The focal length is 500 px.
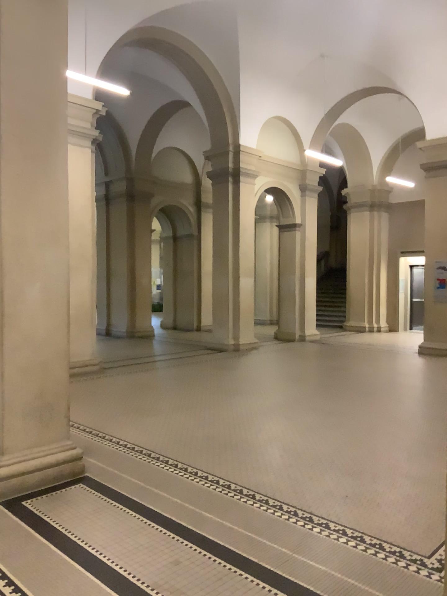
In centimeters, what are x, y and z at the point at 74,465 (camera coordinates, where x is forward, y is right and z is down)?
(400, -119, 140)

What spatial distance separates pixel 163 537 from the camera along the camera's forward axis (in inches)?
119

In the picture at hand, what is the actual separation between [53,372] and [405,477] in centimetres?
293

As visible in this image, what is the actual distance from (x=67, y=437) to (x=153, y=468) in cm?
77

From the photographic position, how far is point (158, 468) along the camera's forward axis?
13.7 ft

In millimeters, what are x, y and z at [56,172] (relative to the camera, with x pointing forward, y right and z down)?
(3941, -1320, -944)

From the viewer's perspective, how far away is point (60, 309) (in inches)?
157

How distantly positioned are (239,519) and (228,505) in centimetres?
22

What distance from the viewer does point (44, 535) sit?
3.08 m

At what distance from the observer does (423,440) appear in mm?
4805

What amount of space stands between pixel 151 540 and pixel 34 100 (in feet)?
10.6

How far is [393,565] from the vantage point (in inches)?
108

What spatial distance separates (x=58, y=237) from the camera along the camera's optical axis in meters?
3.95

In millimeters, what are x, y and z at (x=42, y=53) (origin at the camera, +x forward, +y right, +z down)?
(3855, -1399, -1843)

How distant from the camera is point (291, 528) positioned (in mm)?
3145

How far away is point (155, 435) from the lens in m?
4.88

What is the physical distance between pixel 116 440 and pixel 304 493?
6.38 feet
